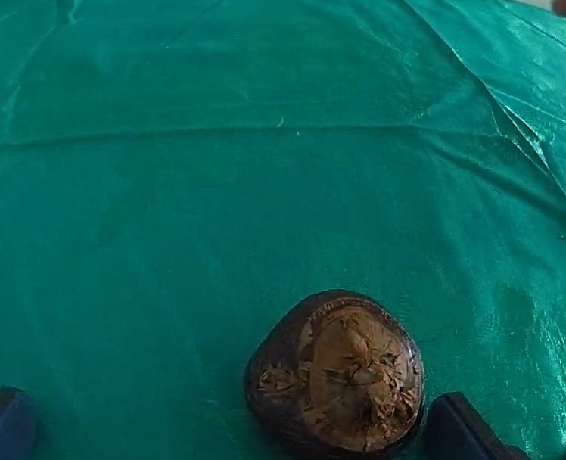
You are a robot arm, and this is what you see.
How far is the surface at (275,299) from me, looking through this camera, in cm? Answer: 13.2
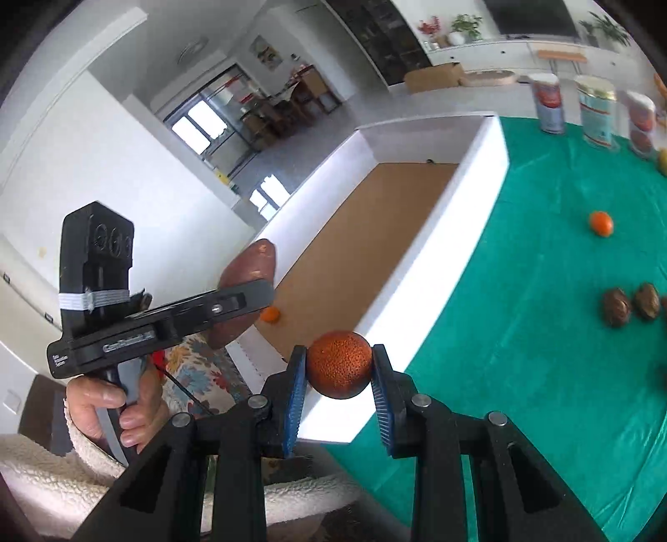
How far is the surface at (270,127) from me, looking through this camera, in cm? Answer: 418.1
